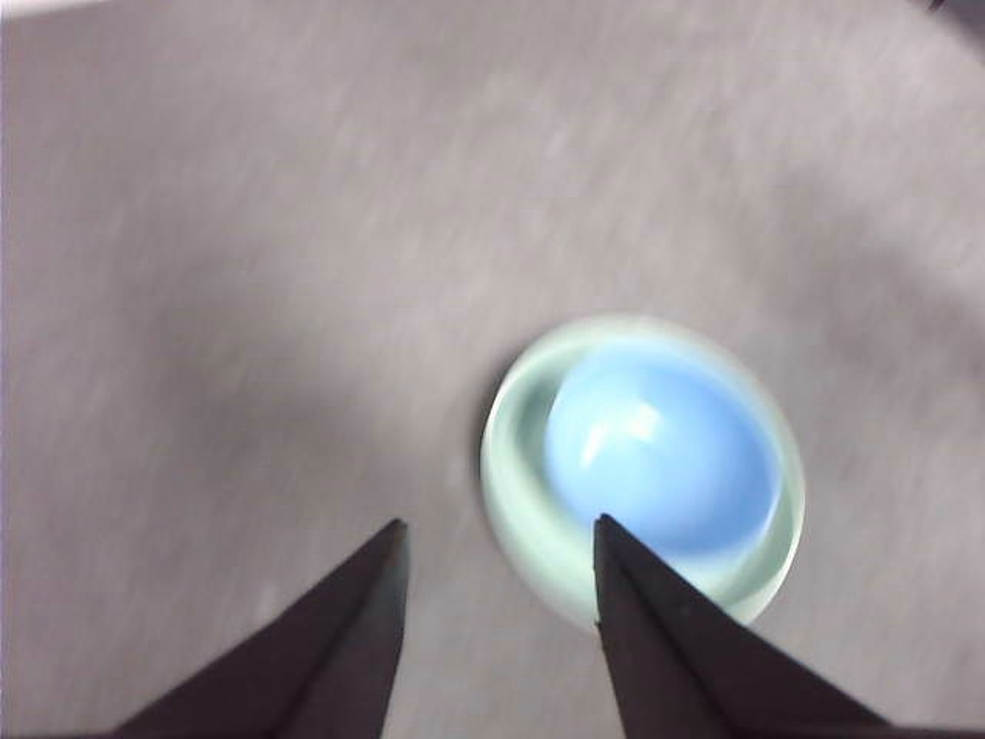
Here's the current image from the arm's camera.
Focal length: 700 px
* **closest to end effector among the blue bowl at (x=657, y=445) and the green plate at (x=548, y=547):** green plate
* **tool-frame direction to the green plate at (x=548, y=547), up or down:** down
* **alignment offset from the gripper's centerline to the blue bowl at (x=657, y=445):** right: 3.9 inches, down: 5.2 inches
